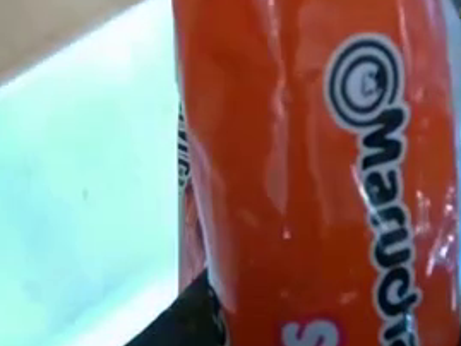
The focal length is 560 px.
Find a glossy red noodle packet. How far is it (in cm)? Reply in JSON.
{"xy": [329, 161], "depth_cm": 6.2}
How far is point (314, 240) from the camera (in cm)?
6.3
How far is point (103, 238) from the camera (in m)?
0.277
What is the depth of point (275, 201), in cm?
6.3
